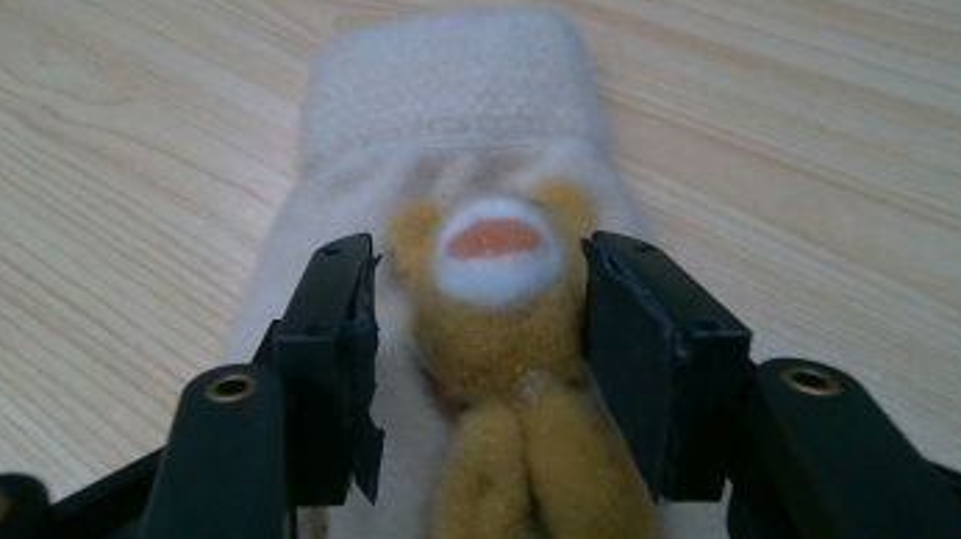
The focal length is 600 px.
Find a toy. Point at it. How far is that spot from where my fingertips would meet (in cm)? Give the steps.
Where the fingertips would meet: at (476, 285), depth ≈ 11.2 cm
Toy: at (490, 254), depth ≈ 9.4 cm
Forward = object depth - fingertip depth = 9.4 - 11.2 = -1.8 cm
Right of the fingertips ≈ 0.1 cm
Down from the fingertips ≈ -0.6 cm
Distance = √(forward² + right² + down²) = √((-1.8)² + 0.1² + (-0.6)²) = 1.9 cm
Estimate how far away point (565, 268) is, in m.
0.096
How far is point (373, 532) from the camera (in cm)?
8.9
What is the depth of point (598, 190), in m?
0.130
